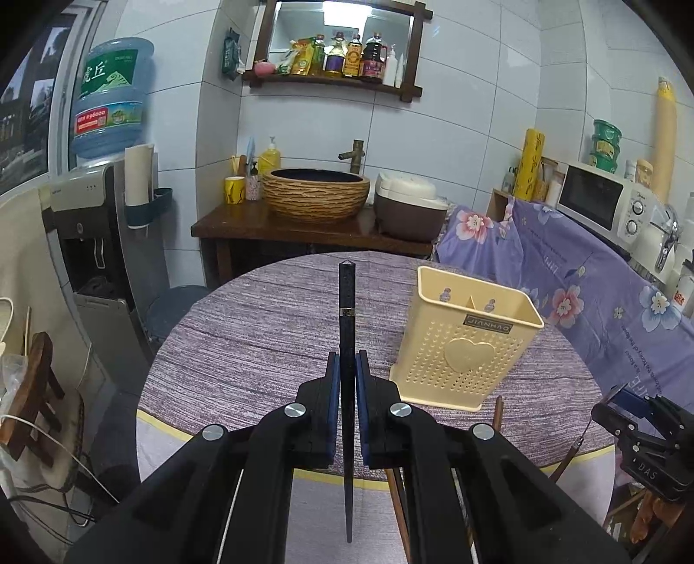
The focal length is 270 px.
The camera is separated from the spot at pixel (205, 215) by 0.825m.
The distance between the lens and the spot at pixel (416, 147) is 1.072m.
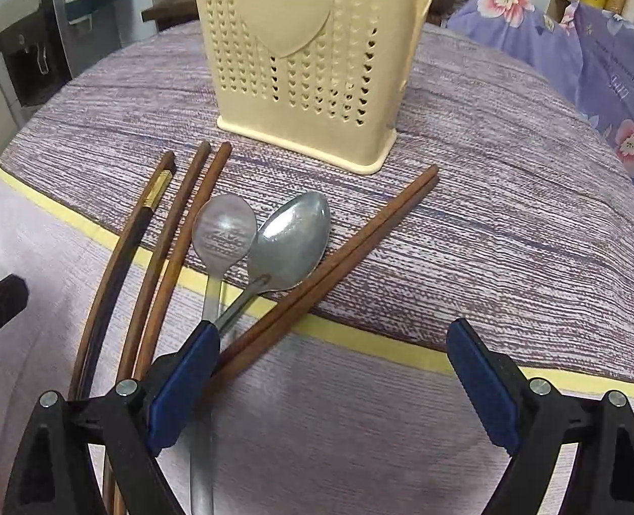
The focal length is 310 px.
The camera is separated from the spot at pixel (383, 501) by 0.099m.
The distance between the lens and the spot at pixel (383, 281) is 0.156m.
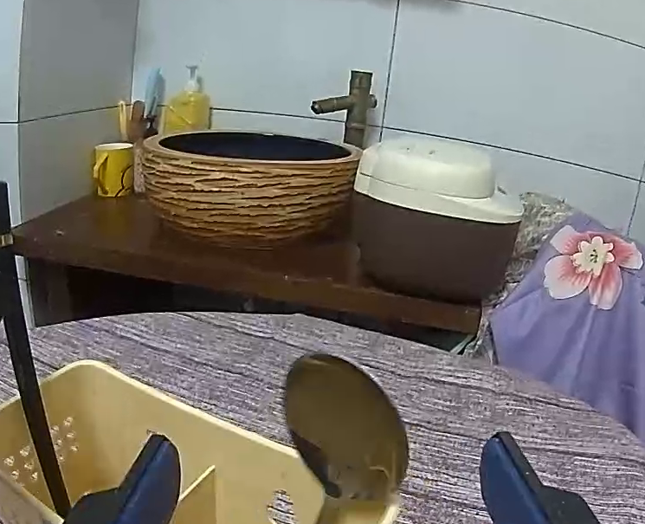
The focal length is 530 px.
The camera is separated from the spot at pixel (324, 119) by 1.123m.
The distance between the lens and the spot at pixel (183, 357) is 0.501m.
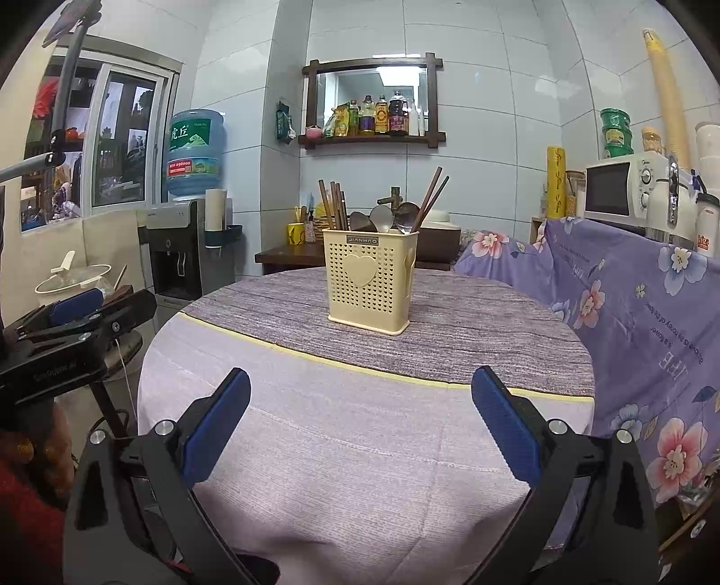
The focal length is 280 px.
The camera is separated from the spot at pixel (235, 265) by 1.227m.
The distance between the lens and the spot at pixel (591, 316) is 0.594m.
